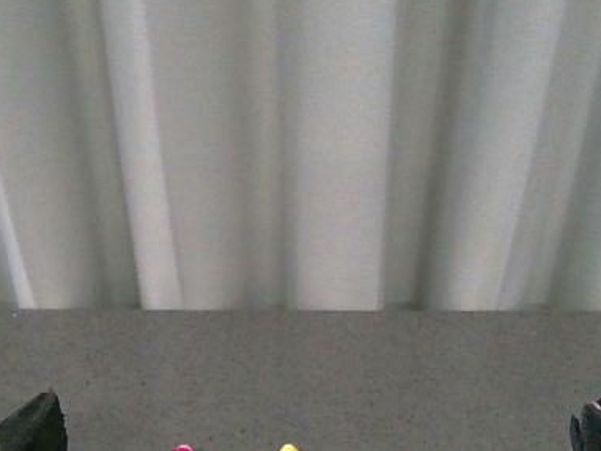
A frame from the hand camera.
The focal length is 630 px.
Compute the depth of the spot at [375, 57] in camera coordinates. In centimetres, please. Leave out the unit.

53.8

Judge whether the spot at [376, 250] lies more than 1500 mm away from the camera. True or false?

False.

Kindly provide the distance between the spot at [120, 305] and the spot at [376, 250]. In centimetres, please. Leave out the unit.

29.2

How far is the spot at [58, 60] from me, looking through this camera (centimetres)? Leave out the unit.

55.2

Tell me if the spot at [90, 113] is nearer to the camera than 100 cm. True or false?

True.

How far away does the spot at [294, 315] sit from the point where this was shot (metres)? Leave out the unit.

0.637

